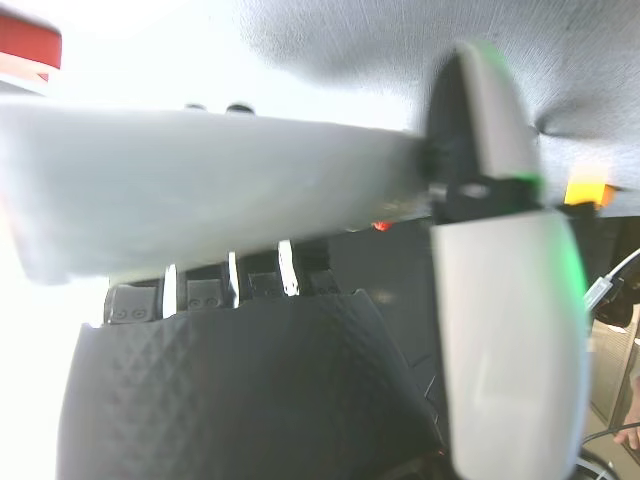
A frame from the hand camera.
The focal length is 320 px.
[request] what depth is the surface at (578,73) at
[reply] 12.6 cm
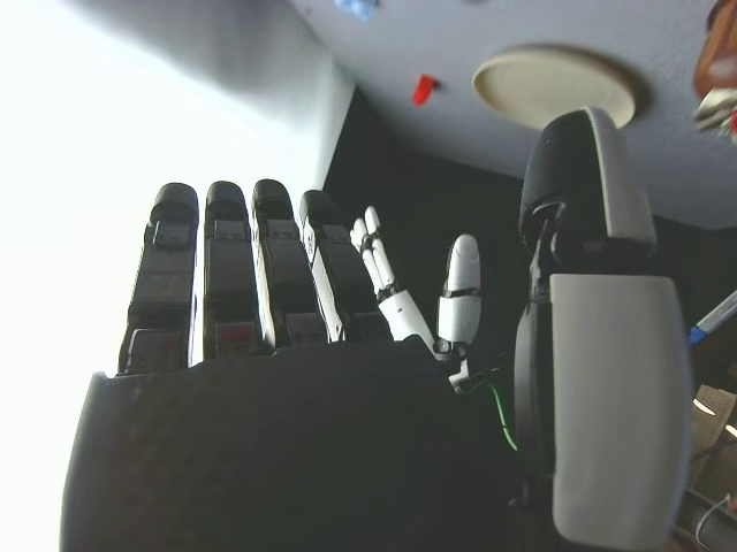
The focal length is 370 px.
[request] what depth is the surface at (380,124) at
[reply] 64.8 cm
